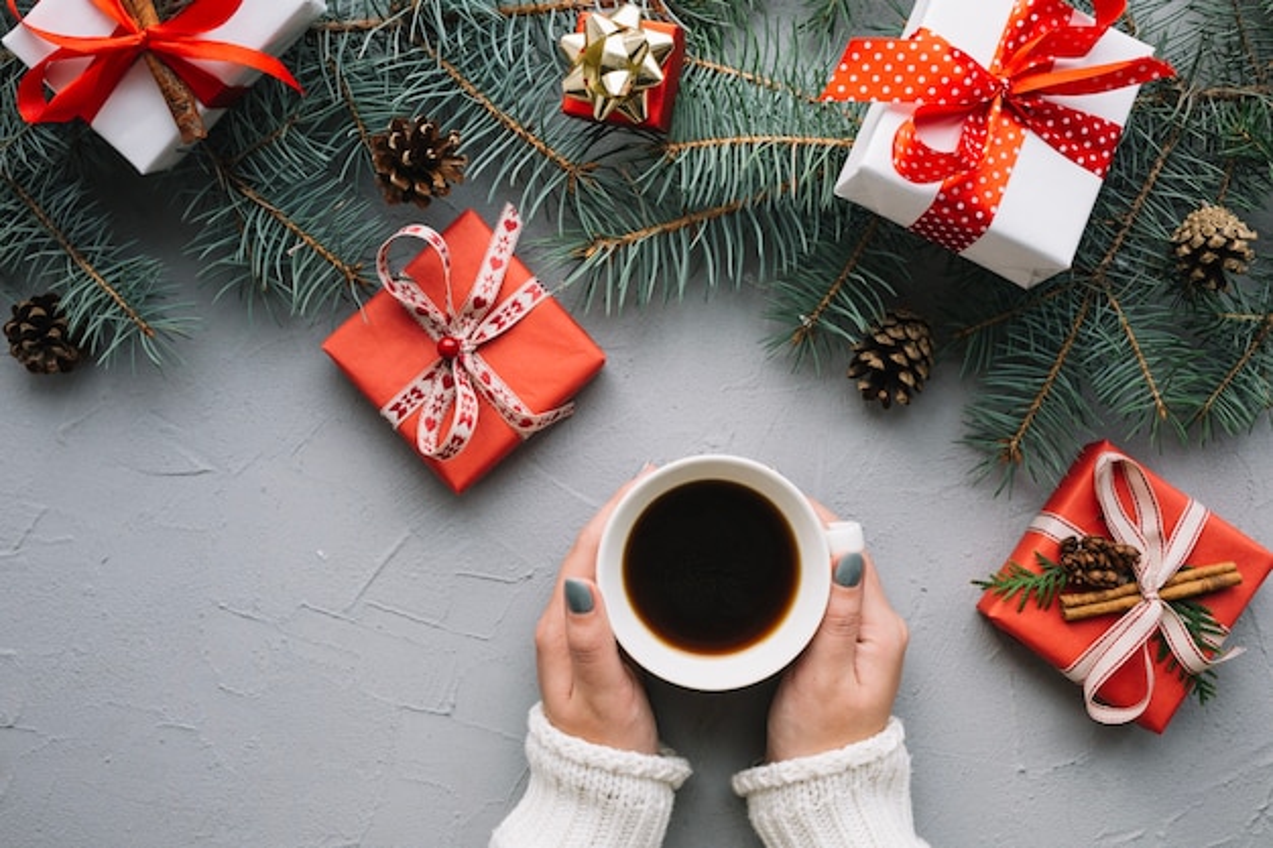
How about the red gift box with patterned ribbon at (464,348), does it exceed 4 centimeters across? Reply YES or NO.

YES

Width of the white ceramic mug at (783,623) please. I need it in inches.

That'd be about 4.3 inches.

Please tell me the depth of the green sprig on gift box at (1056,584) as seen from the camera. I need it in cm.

That's 67.1 centimeters.

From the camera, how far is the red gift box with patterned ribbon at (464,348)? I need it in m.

Around 0.675 meters.

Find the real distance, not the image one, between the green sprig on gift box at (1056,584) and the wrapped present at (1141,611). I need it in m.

Approximately 0.037 meters.

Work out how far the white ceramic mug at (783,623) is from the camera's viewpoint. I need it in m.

About 0.652 meters.

